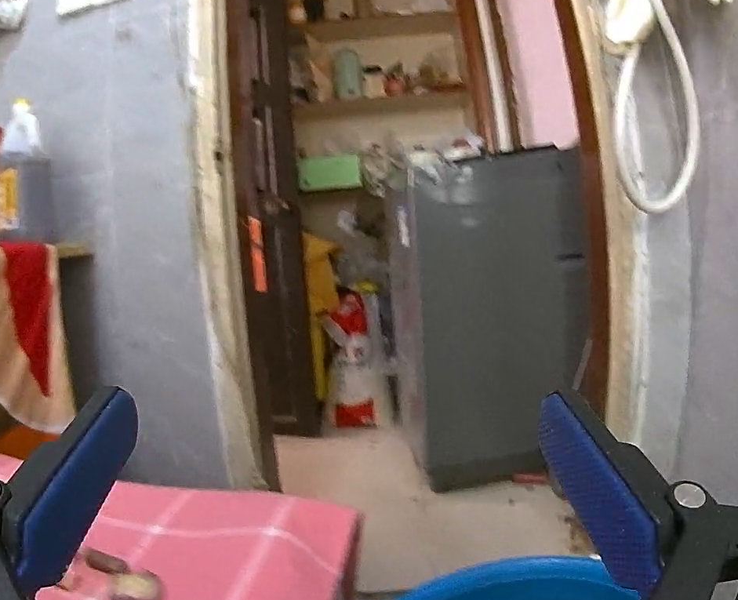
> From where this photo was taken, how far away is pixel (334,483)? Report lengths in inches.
52.7
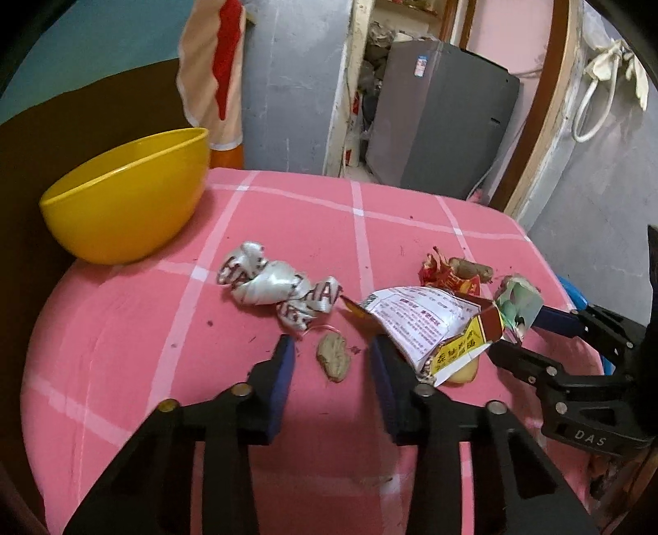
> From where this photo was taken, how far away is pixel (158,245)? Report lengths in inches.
5.4
